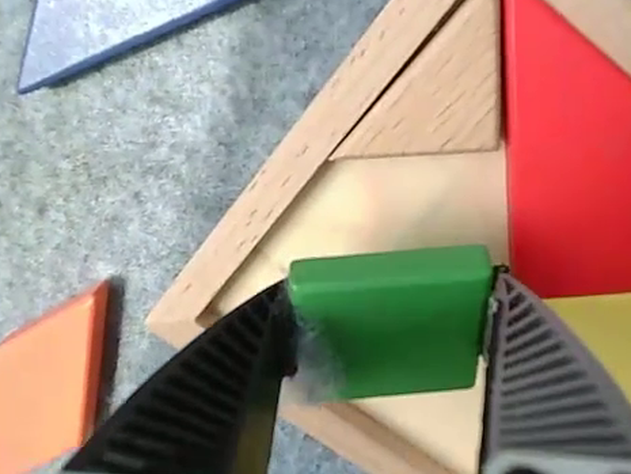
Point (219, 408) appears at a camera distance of 0.09 metres.
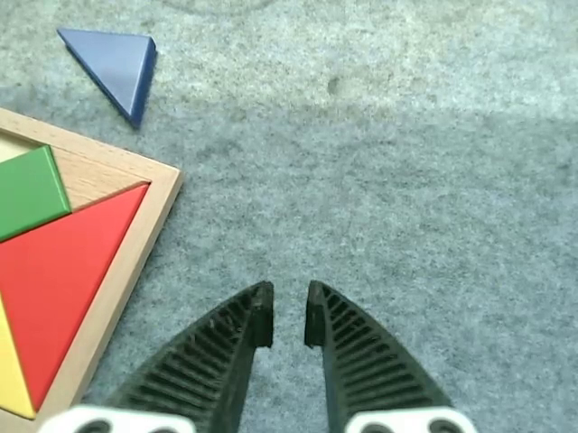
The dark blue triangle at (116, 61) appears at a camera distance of 0.19 metres.
